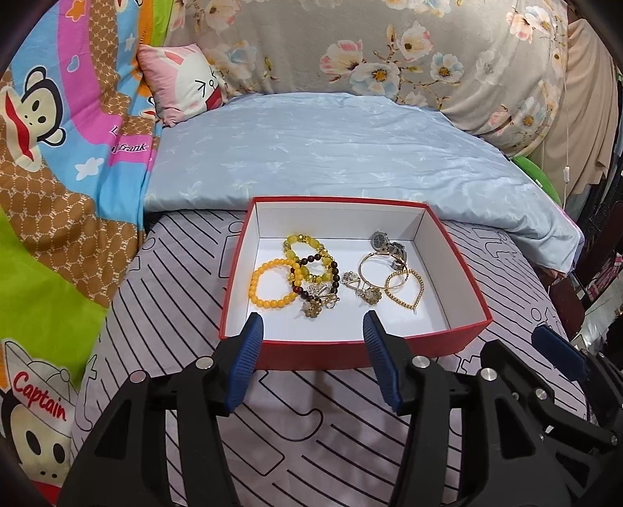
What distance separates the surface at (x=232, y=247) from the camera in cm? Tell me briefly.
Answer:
30.3 cm or so.
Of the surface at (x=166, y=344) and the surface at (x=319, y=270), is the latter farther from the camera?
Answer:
yes
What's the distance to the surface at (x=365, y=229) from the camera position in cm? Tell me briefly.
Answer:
Maybe 31.6 cm.
